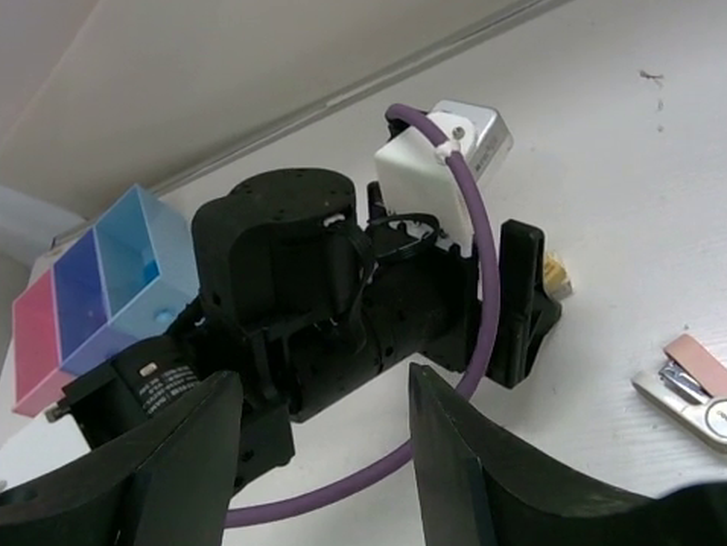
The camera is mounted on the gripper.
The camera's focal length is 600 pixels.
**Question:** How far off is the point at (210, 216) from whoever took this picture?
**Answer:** About 25 cm from the camera.

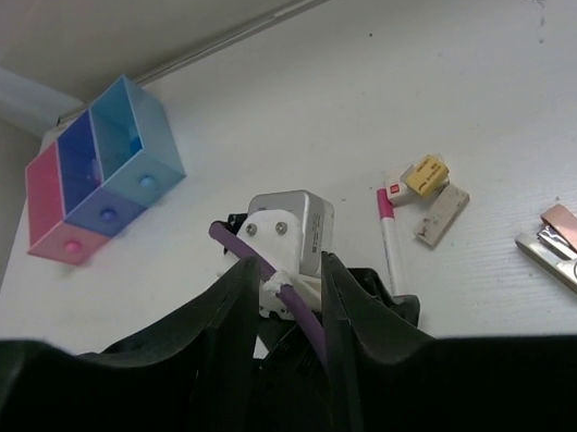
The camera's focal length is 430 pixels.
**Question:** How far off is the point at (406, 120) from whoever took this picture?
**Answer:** About 42 cm from the camera.

